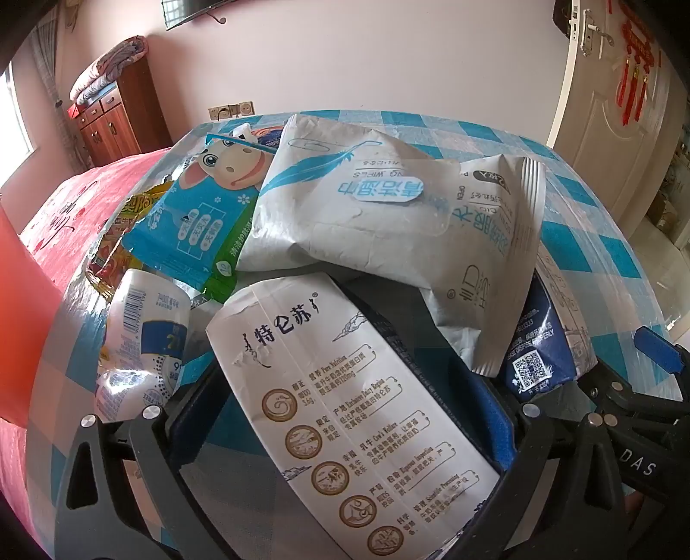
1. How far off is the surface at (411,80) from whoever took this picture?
37.7 in
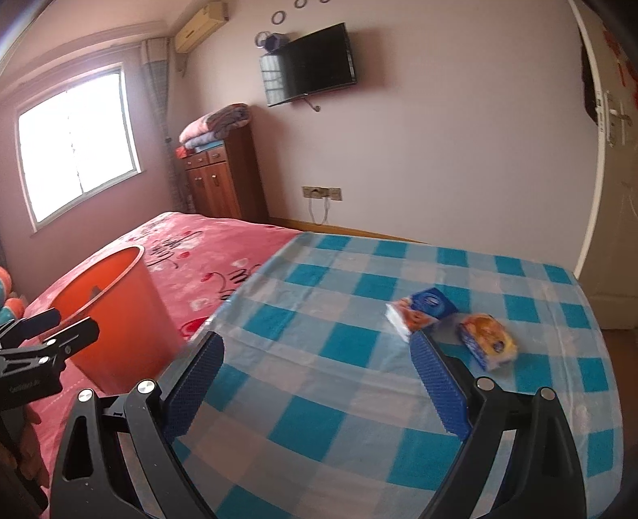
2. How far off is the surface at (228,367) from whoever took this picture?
10.2 in
